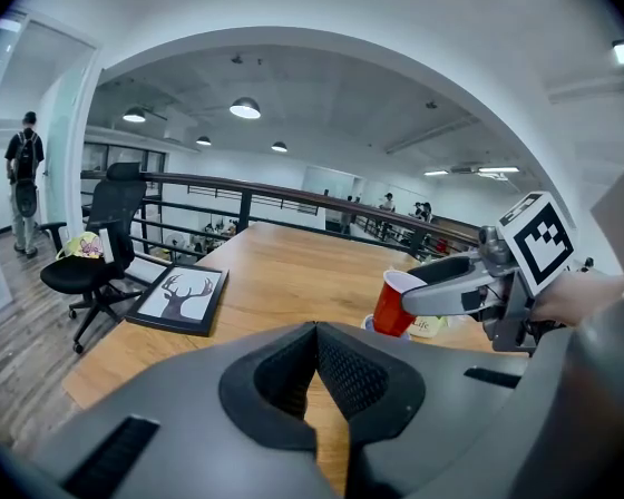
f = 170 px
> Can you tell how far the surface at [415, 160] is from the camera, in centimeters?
506 centimeters
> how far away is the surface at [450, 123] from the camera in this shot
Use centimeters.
260 centimeters
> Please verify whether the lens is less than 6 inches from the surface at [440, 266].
no
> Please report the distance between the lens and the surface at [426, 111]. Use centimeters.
268 centimeters
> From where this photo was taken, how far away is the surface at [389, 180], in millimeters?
5450 millimeters
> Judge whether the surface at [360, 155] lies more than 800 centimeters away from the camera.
no
